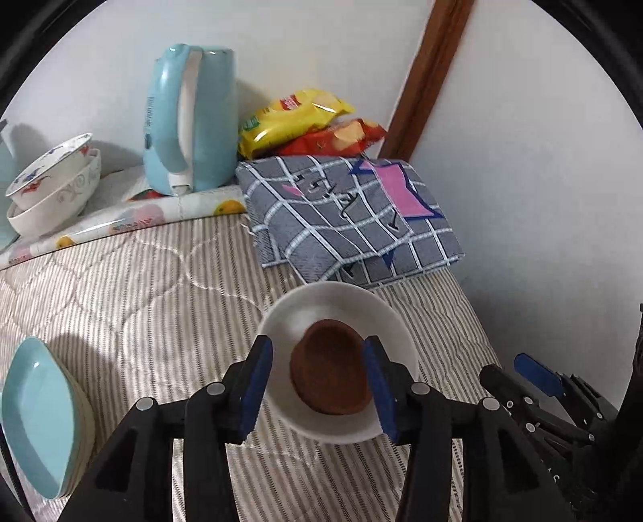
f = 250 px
Input: Who is nearer to the camera, the folded checked cloth at pixel (x=345, y=217) or the white bowl at pixel (x=342, y=304)?
Output: The white bowl.
Input: Of point (x=421, y=107) and point (x=373, y=241), which sits deeper in the scene?
Output: Point (x=421, y=107).
Input: What depth does the camera see the blue kettle at pixel (x=193, y=120) at?
Output: ~214 mm.
Input: So how far away from us is point (x=467, y=253) in this picture?
Output: ~418 mm.
Input: Estimate, in the real 3D scene, the distance from the white bowl at pixel (x=342, y=304) to the blue kettle at pixel (x=193, y=120).
Output: ~261 mm.
Input: In terms of depth, which comes first from the camera: point (x=138, y=397) or point (x=480, y=144)?
Output: Point (x=138, y=397).
Input: Point (x=421, y=107) from the folded checked cloth at pixel (x=345, y=217), distance?
Output: ~373 mm.
